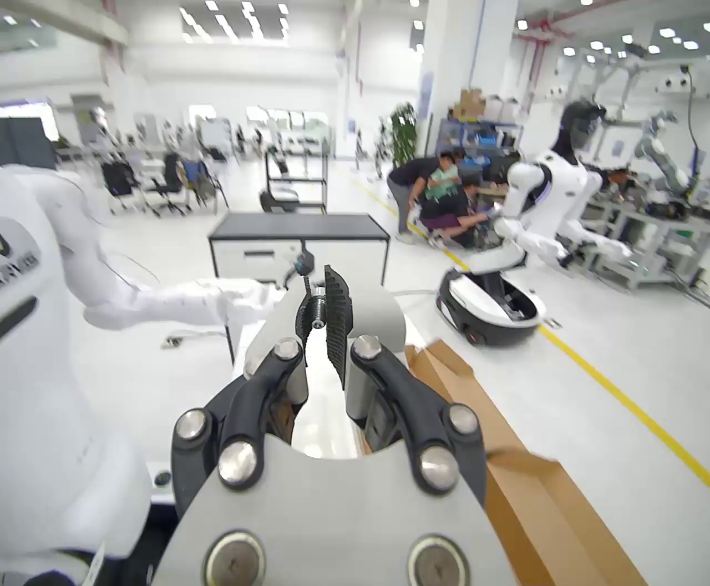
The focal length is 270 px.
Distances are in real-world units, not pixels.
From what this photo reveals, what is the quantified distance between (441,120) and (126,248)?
4659mm

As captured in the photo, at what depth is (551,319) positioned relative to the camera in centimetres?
221.9

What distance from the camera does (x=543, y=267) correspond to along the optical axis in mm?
3151

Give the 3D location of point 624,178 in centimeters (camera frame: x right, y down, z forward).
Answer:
(372.1, -134.6, 317.0)

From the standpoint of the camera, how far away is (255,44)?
5.49m

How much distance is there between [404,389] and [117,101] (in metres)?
7.74

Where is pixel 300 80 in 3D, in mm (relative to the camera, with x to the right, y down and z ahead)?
(-926, -4562, 5942)

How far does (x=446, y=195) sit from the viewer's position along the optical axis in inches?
124.85

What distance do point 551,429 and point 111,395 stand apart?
2.29 meters

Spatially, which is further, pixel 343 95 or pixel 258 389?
pixel 343 95

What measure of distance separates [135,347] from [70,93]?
19.356ft

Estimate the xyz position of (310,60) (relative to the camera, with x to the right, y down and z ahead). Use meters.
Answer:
(-0.682, -4.927, 5.795)

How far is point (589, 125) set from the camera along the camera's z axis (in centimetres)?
128.1

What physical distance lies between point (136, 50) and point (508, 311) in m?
7.90

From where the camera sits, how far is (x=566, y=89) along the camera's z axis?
405.2 cm

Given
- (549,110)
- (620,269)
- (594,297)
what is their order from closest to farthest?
(594,297) → (620,269) → (549,110)

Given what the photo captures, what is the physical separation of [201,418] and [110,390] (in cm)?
179.8

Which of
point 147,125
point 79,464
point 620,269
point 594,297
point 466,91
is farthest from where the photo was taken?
point 147,125

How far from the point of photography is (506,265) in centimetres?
174.4

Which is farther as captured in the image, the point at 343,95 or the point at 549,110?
the point at 343,95

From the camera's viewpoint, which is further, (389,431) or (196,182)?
(196,182)

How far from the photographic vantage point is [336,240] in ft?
3.63

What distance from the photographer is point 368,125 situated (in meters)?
6.43
